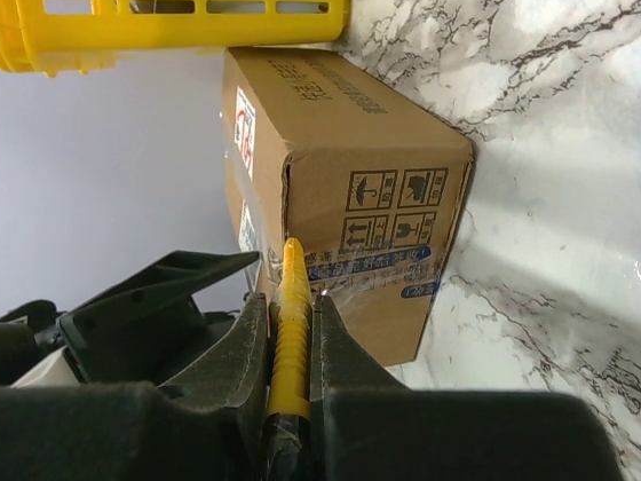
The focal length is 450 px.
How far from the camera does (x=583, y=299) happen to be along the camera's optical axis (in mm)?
161

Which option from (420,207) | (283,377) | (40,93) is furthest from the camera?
(40,93)

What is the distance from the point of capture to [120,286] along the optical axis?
0.30 m

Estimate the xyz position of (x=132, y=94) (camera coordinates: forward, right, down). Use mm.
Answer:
(801, -338, -262)

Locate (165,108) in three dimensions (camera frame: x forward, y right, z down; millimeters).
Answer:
(823, -286, -243)

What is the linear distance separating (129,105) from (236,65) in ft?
1.89

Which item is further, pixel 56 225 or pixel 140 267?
pixel 140 267

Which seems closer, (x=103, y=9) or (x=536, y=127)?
(x=536, y=127)

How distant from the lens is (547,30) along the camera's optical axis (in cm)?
17.0

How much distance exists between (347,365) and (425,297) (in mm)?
174

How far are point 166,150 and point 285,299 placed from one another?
78.8 cm

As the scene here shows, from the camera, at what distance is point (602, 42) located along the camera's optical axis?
0.15 m

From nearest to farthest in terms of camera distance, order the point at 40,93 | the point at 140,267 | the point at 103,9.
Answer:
the point at 103,9
the point at 40,93
the point at 140,267

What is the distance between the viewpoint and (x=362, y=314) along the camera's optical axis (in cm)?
24.2

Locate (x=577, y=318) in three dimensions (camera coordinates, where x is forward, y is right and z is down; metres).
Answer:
(0.164, 0.094, 0.029)

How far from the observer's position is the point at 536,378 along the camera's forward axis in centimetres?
18.5

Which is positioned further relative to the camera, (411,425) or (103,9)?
(103,9)

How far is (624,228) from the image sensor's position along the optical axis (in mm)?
144

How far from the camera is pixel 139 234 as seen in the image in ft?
2.89

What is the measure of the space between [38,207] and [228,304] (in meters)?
0.41

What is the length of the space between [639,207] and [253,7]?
0.28 metres

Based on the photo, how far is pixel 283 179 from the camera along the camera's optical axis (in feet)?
0.63

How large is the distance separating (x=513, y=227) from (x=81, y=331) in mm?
243
